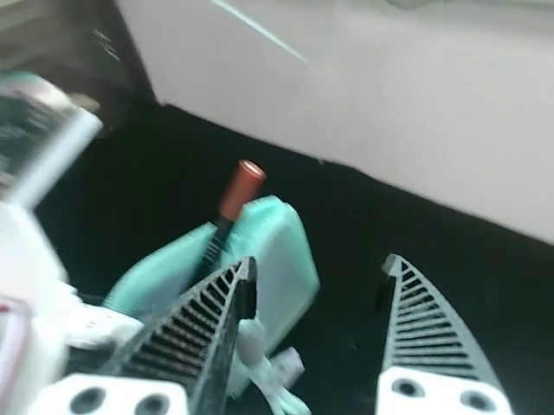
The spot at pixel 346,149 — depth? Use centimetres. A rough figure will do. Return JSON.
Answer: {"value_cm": 51}
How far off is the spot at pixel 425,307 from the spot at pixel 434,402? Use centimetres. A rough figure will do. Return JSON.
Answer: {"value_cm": 3}
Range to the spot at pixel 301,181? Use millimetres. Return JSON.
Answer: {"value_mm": 537}
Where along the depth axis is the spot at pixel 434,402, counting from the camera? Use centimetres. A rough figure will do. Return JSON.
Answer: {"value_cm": 7}
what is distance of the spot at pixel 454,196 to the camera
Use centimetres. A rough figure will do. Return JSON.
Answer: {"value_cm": 46}
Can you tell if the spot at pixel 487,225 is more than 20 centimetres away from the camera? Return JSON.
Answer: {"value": true}
